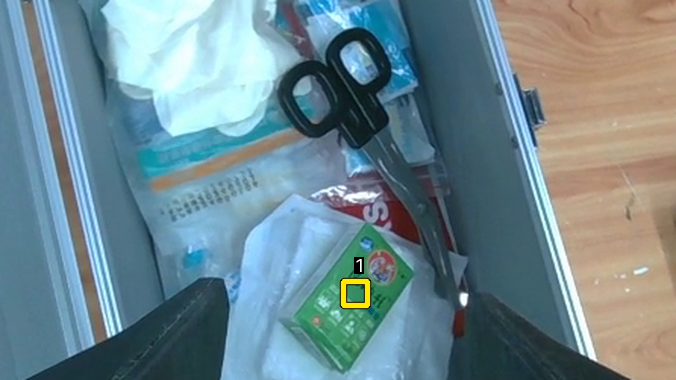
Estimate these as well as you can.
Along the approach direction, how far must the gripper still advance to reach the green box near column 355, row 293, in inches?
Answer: Around 2.8 inches.
